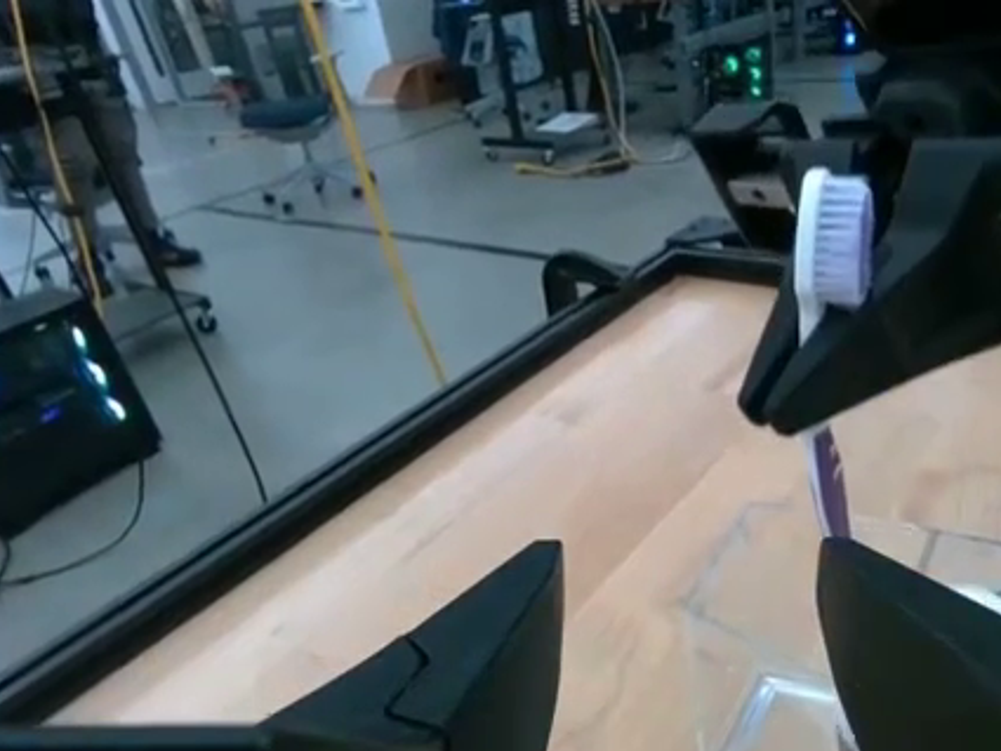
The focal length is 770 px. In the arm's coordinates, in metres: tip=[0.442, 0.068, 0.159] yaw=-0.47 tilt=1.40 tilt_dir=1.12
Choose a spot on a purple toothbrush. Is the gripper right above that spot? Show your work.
Purple toothbrush: pixel (832, 260)
Going straight down, the gripper lands: below the picture
Gap right in the picture ~ 0.038 m
Gap up in the picture ~ 0.079 m
Picture right, in the arm's axes = (cos(yaw), sin(yaw)) = (cos(-0.47), sin(-0.47)) = (0.892, -0.453)
Picture up, in the arm's axes = (-sin(yaw), cos(yaw)) = (0.453, 0.892)
Move = gap right * picture right + gap up * picture up = 0.038 * (0.892, -0.453) + 0.079 * (0.453, 0.892) = (0.070, 0.053) m
New position = tip + move = (0.442, 0.068) + (0.070, 0.053) = (0.512, 0.121) m
Distance to move = sqrt(0.070**2 + 0.053**2) = 0.088 m
Lined up (within 0.02 m)? 0.088 >= 0.02, so no
